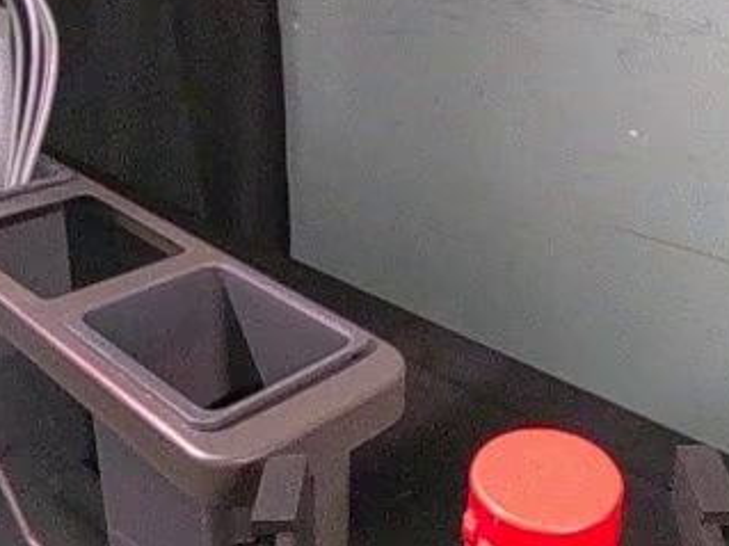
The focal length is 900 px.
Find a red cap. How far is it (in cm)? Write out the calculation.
Location: (547, 494)
Endpoints: (465, 518), (617, 533)
Apparent span = √((617 − 465)² + (533 − 518)²) = 153 px
Physical span ≈ 2.8 cm
Distance from the camera = focal length × physical span ÷ apparent span = 900 × 2.8 ÷ 153 = 16.5 cm
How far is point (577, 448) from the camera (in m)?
0.176
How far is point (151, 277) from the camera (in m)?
0.255
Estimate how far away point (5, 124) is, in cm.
31.2
